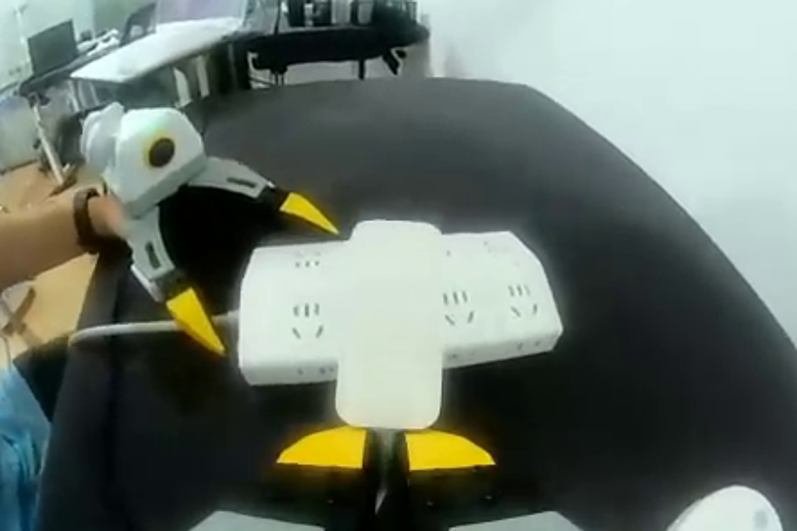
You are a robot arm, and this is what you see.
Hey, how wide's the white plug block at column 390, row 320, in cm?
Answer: 3.2 centimetres
